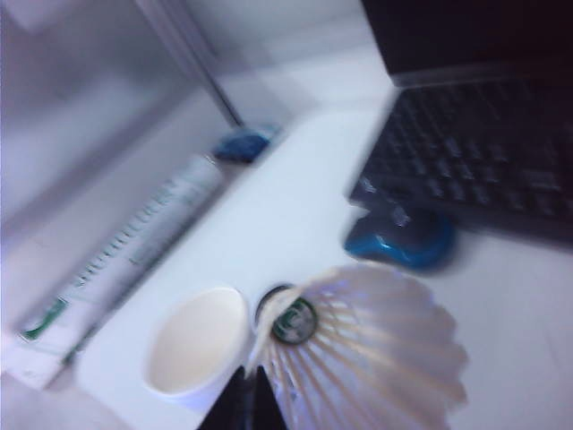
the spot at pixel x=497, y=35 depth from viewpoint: 30.4 centimetres.
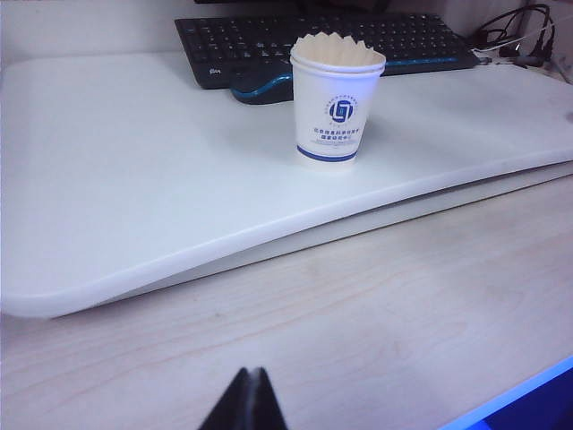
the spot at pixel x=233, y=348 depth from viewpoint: 26.3 centimetres.
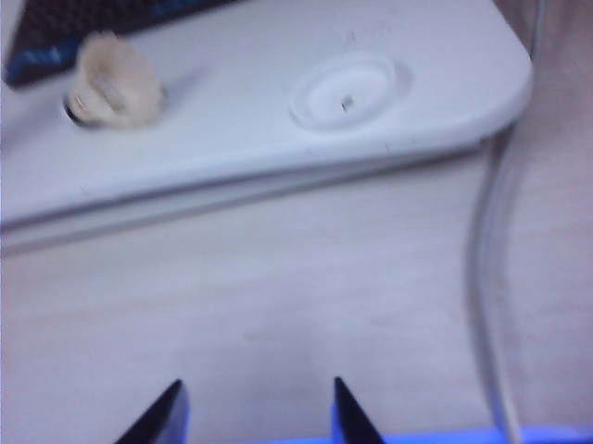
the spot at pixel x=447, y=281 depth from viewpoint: 22.9 centimetres.
